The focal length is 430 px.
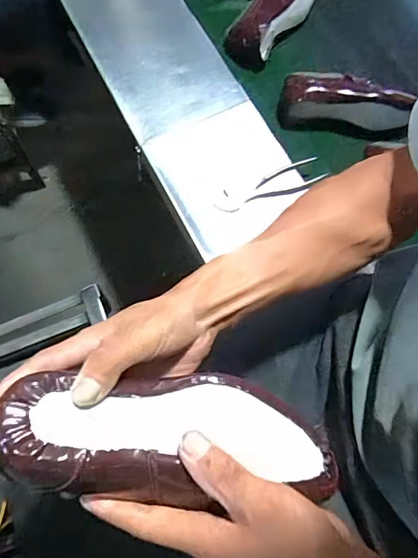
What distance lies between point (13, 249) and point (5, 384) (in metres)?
1.21

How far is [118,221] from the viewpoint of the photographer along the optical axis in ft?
4.42

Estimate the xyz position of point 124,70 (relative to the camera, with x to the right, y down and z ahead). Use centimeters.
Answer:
(-16.3, -39.6, 78.0)

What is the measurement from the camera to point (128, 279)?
1456 millimetres

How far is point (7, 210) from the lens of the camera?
1.43 meters

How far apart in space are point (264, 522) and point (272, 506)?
0.01 meters

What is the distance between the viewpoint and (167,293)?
359 millimetres

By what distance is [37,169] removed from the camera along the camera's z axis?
4.750ft

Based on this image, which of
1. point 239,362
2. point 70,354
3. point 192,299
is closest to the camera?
point 70,354

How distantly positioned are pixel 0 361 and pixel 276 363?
83.0 cm

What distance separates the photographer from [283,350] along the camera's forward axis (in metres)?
0.50

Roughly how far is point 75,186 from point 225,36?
930 millimetres

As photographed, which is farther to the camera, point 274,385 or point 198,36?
point 198,36

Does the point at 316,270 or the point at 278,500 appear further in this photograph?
the point at 316,270

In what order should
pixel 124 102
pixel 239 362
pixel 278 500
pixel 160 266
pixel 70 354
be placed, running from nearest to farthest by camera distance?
pixel 278 500, pixel 70 354, pixel 239 362, pixel 124 102, pixel 160 266

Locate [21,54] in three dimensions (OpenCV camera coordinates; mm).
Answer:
(-527, -629, 1125)

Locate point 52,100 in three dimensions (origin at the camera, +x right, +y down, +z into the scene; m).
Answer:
(-0.507, -0.576, 1.311)

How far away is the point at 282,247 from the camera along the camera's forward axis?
1.285 feet

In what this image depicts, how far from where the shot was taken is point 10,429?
267mm

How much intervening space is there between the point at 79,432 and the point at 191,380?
9.4 cm

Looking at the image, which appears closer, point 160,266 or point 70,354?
point 70,354

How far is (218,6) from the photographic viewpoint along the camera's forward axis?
3.010 feet

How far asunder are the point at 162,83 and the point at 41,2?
0.52m
